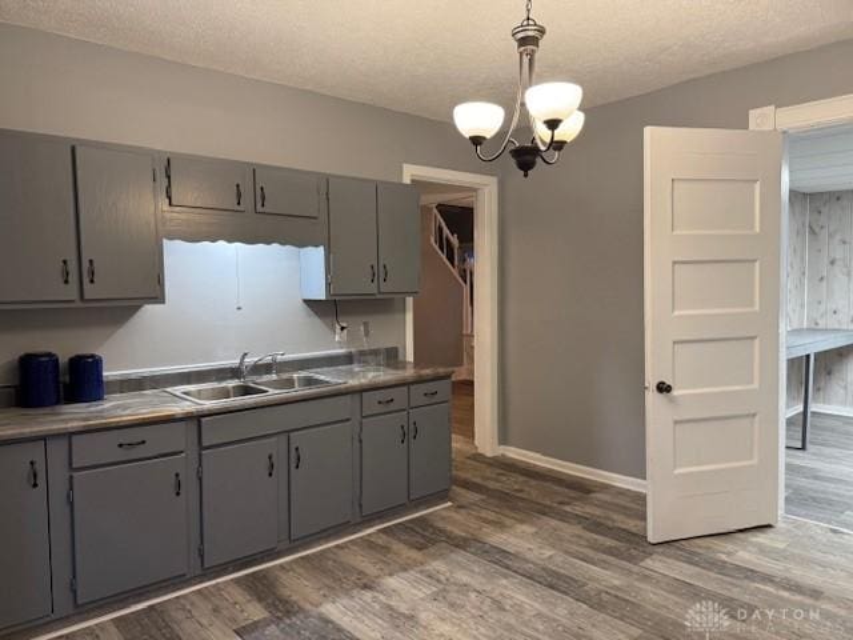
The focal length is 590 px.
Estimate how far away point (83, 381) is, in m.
2.754
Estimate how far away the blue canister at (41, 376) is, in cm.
262.7
